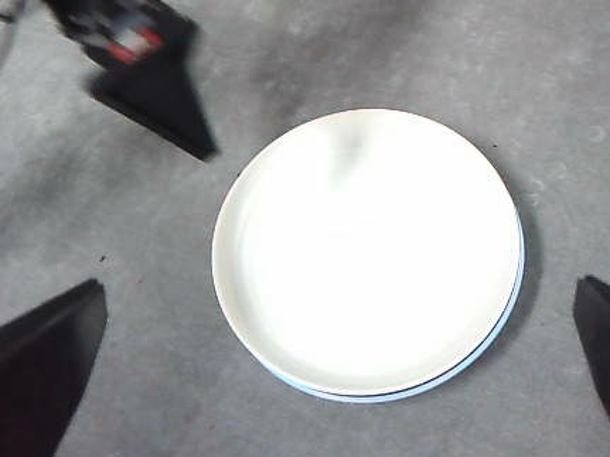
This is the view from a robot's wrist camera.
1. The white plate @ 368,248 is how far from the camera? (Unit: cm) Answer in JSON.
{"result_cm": 44.4}
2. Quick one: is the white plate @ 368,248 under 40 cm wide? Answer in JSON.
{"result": true}
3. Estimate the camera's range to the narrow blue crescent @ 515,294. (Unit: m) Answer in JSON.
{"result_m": 0.387}
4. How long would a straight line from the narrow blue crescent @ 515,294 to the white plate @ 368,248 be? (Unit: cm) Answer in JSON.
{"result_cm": 10.5}
